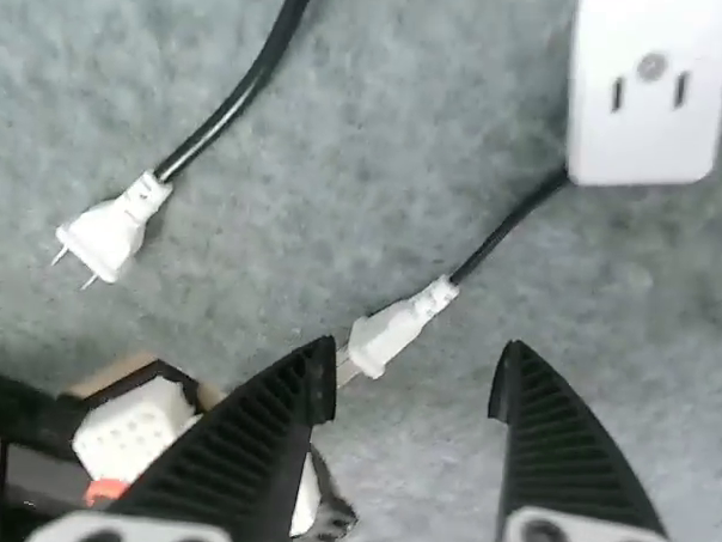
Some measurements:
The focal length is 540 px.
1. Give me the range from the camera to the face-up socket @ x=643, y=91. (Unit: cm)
11.6 cm.
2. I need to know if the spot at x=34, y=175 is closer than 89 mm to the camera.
Nope.
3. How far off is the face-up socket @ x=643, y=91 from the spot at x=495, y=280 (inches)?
2.9 in.
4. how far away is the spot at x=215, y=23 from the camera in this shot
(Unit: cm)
14.4 cm.
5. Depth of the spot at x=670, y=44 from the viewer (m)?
0.110 m.
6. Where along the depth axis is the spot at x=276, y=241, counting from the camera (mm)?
179 mm.
